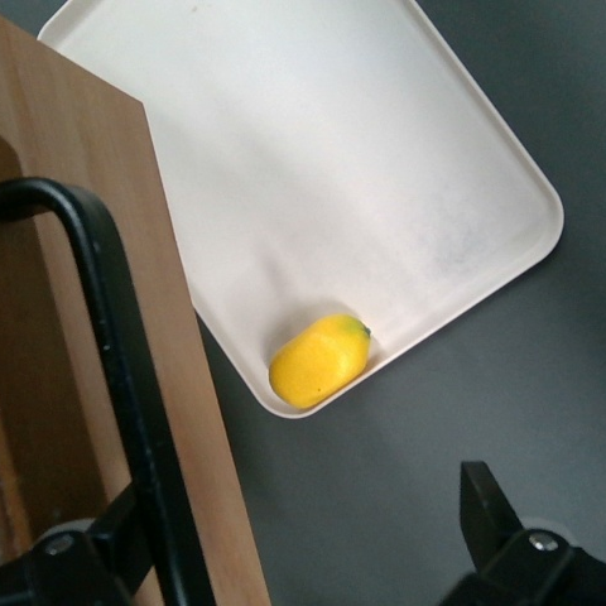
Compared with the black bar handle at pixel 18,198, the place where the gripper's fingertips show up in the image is lower.
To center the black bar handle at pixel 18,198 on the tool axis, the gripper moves 7cm left and 8cm up.
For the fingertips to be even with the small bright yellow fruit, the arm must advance 18cm.
